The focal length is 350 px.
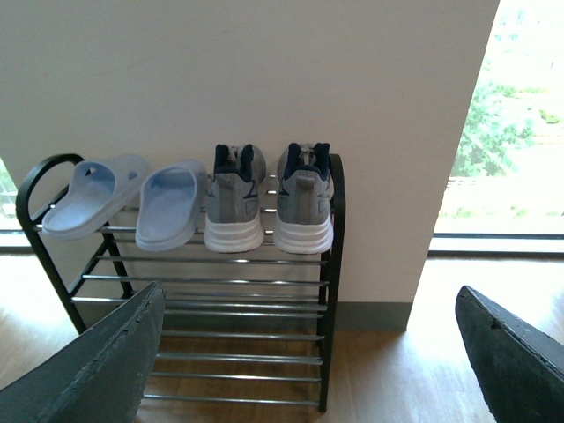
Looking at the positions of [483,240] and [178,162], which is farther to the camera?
[483,240]

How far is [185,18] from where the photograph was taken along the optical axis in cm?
48.6

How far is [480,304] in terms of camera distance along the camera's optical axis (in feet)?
0.291

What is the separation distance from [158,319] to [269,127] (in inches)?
19.82

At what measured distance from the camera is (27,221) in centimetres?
47.6

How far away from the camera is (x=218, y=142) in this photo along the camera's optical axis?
58.4 cm

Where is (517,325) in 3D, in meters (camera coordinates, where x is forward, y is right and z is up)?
(0.080, 0.054, -0.025)

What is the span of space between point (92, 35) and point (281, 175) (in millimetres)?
341

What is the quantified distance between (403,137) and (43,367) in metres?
0.580

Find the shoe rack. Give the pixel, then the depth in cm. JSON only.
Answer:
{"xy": [334, 220], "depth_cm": 45.4}

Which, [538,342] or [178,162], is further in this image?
[178,162]

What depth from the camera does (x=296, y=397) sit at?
814 mm

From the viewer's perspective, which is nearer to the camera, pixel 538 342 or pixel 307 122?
pixel 538 342

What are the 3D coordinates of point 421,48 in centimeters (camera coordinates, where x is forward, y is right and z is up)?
(49.7, 19.9, 23.8)

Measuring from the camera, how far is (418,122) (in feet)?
1.821

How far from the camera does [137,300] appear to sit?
0.284 feet

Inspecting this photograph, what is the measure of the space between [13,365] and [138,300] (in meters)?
1.091

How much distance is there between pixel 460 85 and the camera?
0.522 meters
